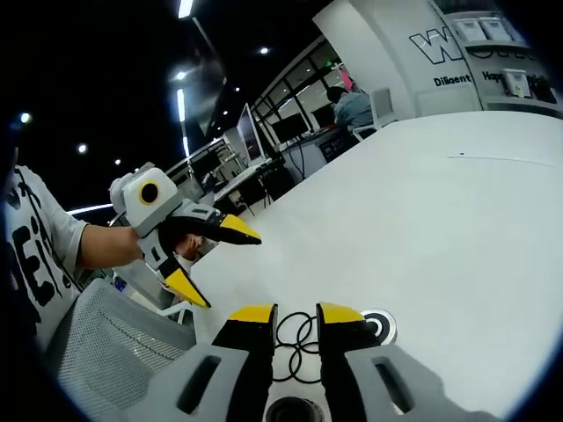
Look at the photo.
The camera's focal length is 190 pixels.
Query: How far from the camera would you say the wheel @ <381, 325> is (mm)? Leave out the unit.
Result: 113
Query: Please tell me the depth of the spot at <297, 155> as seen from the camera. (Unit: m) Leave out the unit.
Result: 2.137
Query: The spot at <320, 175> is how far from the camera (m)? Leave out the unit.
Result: 0.598
